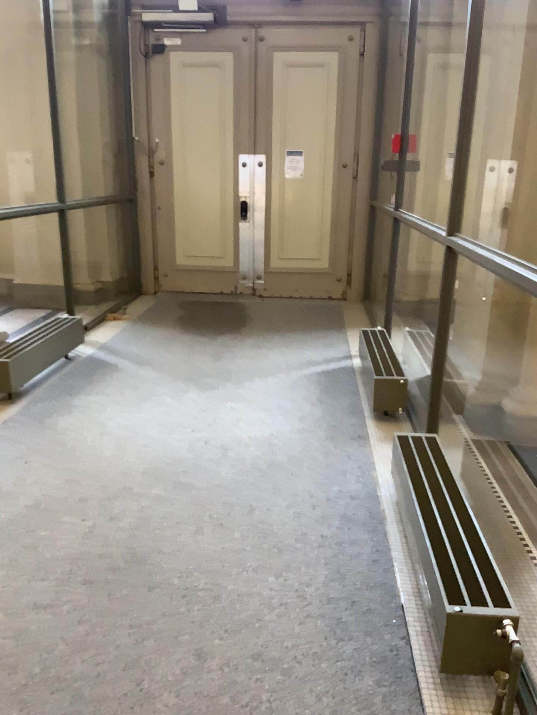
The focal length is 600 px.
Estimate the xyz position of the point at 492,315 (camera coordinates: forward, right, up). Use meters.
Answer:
(3.53, 1.31, 0.23)

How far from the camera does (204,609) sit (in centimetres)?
205

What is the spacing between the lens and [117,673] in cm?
178

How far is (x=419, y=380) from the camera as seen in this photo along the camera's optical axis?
3.60 m

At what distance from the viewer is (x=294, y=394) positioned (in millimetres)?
4027

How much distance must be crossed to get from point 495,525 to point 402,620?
65 cm

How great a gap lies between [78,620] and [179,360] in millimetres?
2791

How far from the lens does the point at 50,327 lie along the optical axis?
4.38 m

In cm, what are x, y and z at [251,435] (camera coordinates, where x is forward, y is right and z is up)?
(340, -10, -46)

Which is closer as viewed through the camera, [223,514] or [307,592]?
[307,592]

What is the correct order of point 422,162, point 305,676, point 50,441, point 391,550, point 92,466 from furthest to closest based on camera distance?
point 422,162 > point 50,441 > point 92,466 > point 391,550 > point 305,676

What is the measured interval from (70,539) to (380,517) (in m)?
1.30

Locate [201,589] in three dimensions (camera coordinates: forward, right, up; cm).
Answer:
(214, -24, -84)

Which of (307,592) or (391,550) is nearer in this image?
(307,592)

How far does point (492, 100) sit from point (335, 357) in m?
2.17

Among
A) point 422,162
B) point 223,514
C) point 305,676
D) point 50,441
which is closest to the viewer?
point 305,676

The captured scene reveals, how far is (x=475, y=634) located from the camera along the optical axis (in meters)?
1.65

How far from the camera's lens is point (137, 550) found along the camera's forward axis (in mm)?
2350

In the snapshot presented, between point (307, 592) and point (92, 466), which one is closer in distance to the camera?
point (307, 592)

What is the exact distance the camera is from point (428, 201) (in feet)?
14.2

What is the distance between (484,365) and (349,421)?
867 millimetres

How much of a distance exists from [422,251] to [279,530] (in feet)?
9.27

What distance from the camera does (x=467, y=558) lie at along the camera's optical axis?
1.87m
